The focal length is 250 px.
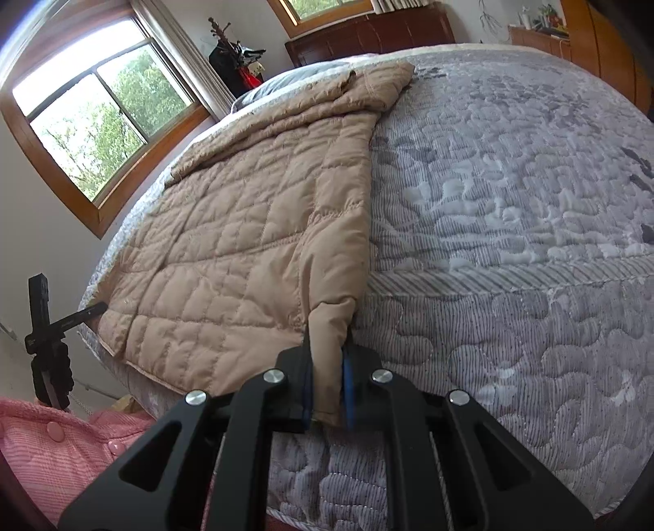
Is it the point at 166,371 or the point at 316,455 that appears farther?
the point at 166,371

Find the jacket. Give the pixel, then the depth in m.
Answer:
[253,253], 0.184 m

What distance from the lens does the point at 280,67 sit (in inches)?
87.54

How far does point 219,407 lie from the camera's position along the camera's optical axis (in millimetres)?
65

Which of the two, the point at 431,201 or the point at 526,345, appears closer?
the point at 526,345

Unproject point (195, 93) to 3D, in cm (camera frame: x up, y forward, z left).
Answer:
(158.1, 162.6, 119.6)

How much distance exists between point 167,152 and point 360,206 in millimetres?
2018

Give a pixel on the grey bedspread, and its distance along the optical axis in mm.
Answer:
(511,245), 119 mm

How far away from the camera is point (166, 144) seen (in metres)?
1.476

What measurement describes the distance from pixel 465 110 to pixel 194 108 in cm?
243.5

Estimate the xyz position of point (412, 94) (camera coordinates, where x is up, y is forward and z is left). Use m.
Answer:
(0.246, 0.279, -0.121)

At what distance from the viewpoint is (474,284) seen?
11.9 centimetres

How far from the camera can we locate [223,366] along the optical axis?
5.07 inches

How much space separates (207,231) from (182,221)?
3.44 inches

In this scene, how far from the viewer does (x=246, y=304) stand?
0.519ft

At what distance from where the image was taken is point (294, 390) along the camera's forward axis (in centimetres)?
7.3

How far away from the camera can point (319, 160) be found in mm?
213

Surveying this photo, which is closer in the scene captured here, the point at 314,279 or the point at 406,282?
the point at 314,279

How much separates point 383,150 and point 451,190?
0.090 m
